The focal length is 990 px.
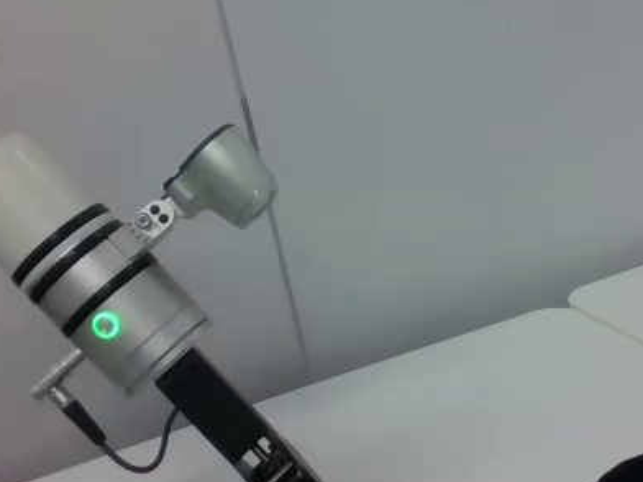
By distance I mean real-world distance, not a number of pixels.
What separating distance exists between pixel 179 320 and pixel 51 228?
0.231 feet

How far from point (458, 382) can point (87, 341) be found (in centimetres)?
34.7

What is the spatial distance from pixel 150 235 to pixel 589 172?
501mm

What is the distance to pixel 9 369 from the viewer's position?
2.632ft

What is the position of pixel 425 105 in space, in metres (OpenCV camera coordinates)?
(0.087, -0.113, 0.820)

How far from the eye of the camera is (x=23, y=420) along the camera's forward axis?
0.817 m

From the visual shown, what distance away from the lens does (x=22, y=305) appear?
2.593ft

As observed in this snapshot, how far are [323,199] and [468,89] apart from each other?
0.152 m

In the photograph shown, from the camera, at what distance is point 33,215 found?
460 mm

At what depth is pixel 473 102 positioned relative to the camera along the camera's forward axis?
82.7 cm

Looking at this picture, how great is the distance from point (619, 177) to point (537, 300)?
0.134 meters

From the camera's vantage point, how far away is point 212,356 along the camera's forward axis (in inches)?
33.39

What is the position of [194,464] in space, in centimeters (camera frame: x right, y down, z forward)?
(-8.8, 15.6, 70.9)

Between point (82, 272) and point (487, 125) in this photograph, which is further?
point (487, 125)

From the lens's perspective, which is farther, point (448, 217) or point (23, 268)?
point (448, 217)

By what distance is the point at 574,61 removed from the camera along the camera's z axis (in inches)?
32.86

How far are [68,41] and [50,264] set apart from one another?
0.339 meters

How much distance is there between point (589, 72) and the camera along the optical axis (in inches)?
33.10

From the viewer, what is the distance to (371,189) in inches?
32.80

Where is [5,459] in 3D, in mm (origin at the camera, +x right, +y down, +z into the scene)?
(-248, 173, 821)

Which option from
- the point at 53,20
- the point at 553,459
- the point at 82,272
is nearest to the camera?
the point at 82,272

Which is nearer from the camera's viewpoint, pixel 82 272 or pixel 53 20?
pixel 82 272

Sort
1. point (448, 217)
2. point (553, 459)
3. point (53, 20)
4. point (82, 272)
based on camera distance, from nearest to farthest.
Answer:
point (82, 272) → point (553, 459) → point (53, 20) → point (448, 217)
